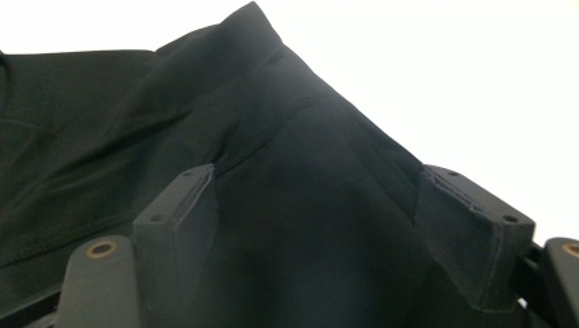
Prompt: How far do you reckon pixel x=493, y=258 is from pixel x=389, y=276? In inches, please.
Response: 3.3

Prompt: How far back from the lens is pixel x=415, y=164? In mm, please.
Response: 167

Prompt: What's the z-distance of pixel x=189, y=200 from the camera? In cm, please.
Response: 7.5

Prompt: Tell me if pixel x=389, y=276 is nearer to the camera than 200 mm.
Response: Yes.

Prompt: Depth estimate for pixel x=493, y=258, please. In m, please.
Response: 0.067

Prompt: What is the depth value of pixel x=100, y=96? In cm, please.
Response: 22.0

